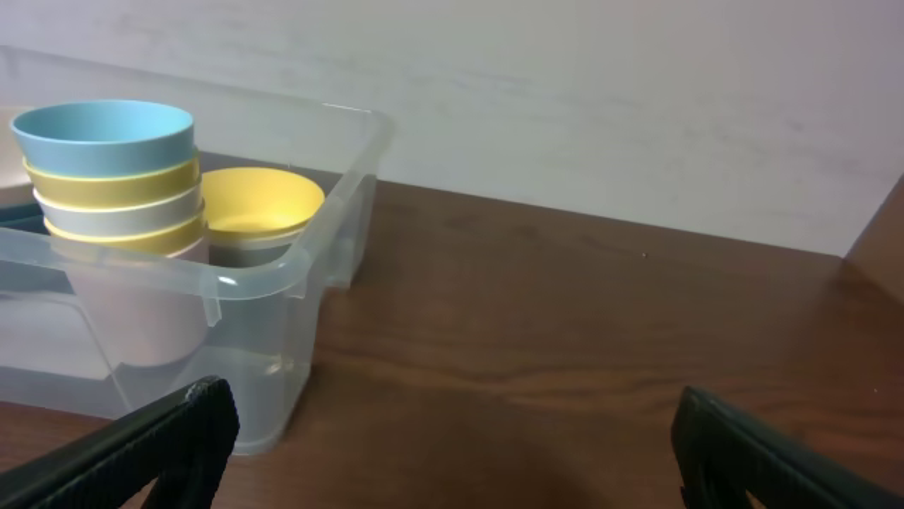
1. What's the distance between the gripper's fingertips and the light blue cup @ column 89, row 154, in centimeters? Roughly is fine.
21 cm
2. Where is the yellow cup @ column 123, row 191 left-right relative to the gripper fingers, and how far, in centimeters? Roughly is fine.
left by 15 cm
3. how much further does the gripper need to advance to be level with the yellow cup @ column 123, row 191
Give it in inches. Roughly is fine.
5 in
